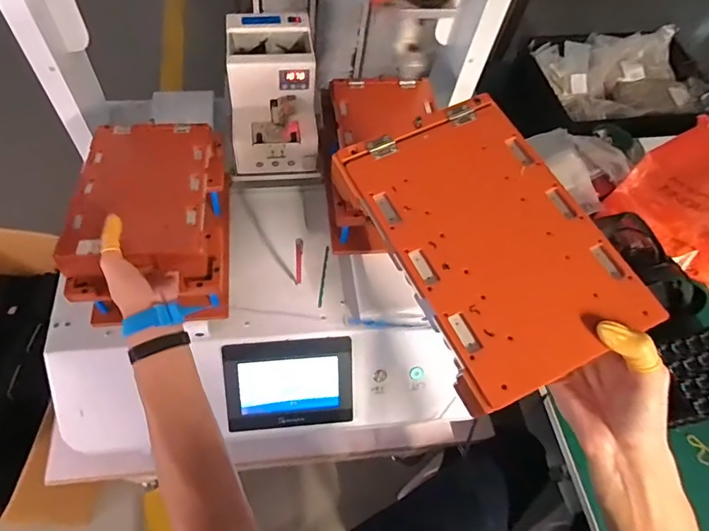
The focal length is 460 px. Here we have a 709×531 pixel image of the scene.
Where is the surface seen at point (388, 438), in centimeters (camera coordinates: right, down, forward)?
(5.9, 31.1, 83.1)

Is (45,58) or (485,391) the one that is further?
(45,58)

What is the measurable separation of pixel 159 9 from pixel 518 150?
6.167ft

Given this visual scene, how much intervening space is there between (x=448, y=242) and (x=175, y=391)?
30.9 centimetres

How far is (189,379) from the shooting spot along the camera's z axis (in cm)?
47.0

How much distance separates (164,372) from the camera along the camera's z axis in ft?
1.499

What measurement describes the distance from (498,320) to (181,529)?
342 mm

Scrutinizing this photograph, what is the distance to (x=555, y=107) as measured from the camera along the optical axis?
3.897 feet

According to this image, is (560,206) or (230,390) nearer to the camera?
(560,206)

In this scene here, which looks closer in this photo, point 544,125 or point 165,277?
point 165,277

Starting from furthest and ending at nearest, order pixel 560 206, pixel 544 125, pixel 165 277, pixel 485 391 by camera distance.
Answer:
pixel 544 125 → pixel 165 277 → pixel 560 206 → pixel 485 391

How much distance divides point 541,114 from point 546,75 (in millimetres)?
100

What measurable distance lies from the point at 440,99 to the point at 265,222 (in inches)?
15.70

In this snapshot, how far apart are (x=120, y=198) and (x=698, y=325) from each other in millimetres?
862

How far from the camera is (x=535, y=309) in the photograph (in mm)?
365

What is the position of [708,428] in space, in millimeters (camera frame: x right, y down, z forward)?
(474, 220, 659)

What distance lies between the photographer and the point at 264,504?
113.3 centimetres

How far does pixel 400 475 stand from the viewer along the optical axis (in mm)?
1232

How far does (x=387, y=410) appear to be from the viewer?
2.428 feet

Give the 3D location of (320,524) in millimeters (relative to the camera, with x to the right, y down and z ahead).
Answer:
(-90, 669, 1173)

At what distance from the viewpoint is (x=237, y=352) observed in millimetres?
680

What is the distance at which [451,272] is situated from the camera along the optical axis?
1.223 ft

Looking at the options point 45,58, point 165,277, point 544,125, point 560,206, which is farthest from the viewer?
point 544,125
